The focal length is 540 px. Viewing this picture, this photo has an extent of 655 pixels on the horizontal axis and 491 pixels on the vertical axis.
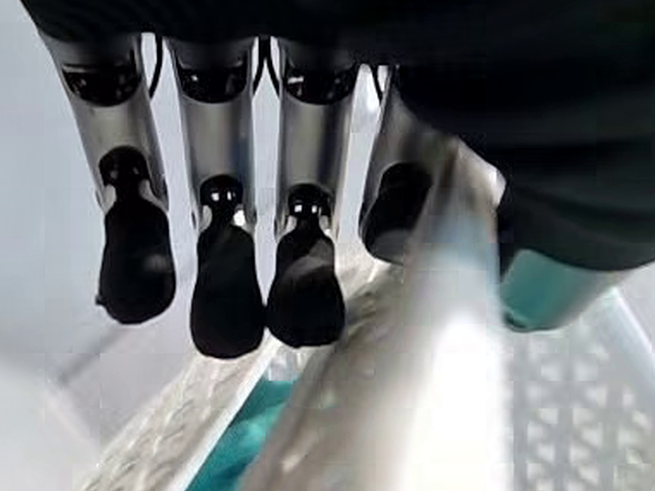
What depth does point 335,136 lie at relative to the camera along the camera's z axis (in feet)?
0.409

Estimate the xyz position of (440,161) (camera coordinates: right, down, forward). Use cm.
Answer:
(2.2, -1.7, 11.4)

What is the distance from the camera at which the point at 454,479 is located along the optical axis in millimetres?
62

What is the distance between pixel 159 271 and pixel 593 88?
0.276ft

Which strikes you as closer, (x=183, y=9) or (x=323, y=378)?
(x=183, y=9)

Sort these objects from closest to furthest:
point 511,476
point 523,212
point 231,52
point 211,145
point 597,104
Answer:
1. point 597,104
2. point 523,212
3. point 231,52
4. point 211,145
5. point 511,476

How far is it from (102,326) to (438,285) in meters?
0.656

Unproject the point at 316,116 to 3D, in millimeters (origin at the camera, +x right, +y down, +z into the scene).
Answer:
(-3, -28, 123)

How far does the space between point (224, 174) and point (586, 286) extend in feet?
0.265

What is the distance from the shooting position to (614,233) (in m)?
0.078

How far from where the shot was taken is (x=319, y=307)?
0.107 m

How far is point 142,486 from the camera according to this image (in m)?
0.120

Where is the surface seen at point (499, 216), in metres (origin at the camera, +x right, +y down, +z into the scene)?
(0.030, -0.005, 0.099)

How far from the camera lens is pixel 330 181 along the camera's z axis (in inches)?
5.09

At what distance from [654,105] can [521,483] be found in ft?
0.690

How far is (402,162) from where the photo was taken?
0.116 m

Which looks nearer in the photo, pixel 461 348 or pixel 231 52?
pixel 461 348

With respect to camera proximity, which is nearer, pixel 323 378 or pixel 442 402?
pixel 442 402

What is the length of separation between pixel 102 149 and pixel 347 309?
65 mm

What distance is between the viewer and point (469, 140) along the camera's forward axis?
0.070 meters

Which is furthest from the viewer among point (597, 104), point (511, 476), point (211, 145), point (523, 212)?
point (511, 476)

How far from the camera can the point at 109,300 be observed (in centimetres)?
10.9
